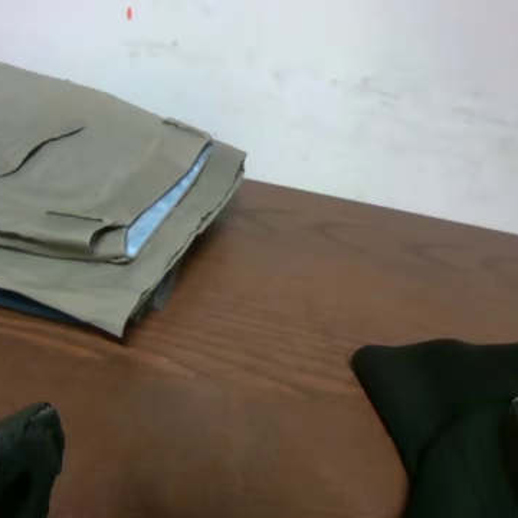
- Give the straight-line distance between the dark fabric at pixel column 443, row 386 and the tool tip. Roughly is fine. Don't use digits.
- twenty-eight centimetres
